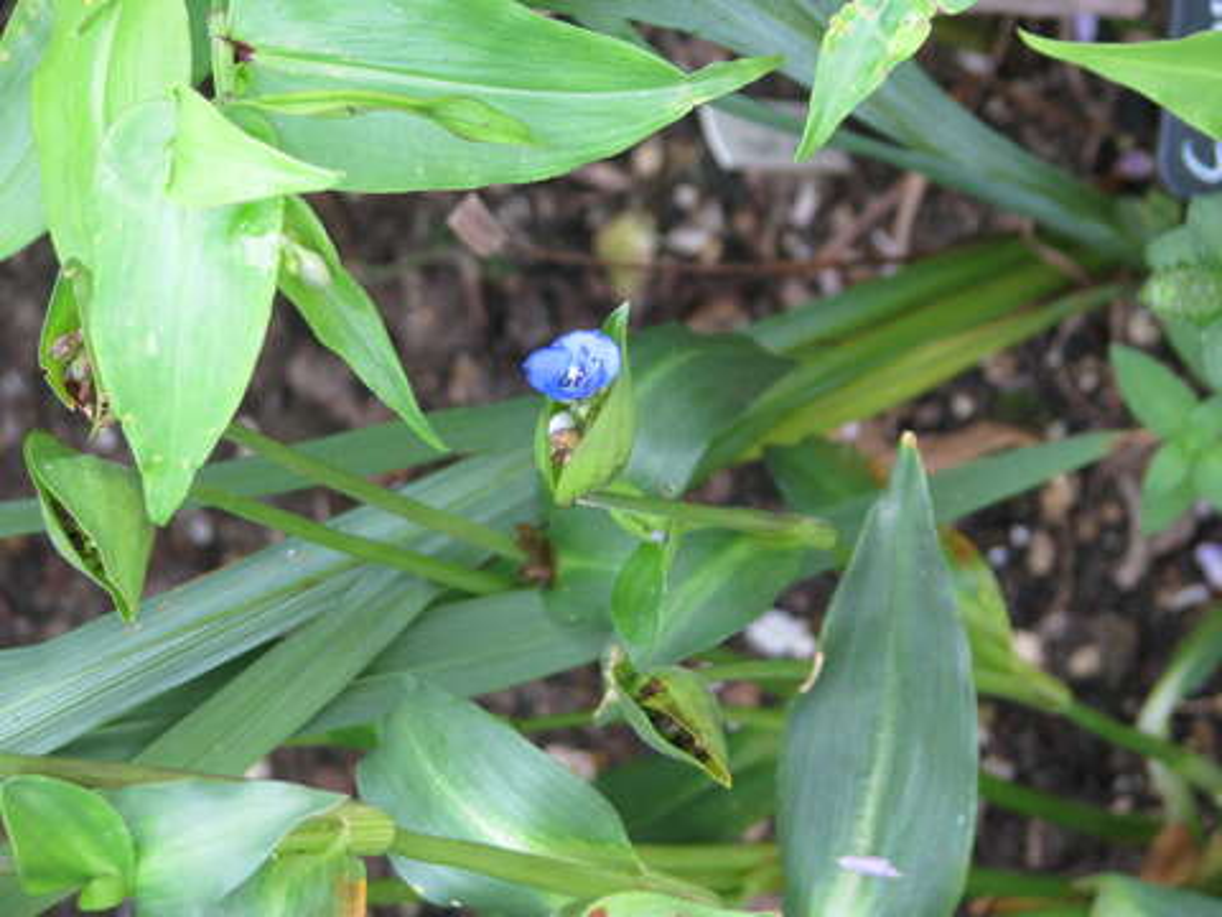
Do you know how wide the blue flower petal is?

About 1.2 centimeters.

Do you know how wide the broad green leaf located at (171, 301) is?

About 3.3 centimeters.

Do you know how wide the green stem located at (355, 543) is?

About 0.5 centimeters.

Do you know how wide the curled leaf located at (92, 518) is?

About 2.0 centimeters.

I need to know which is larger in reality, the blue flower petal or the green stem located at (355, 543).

my pick is the green stem

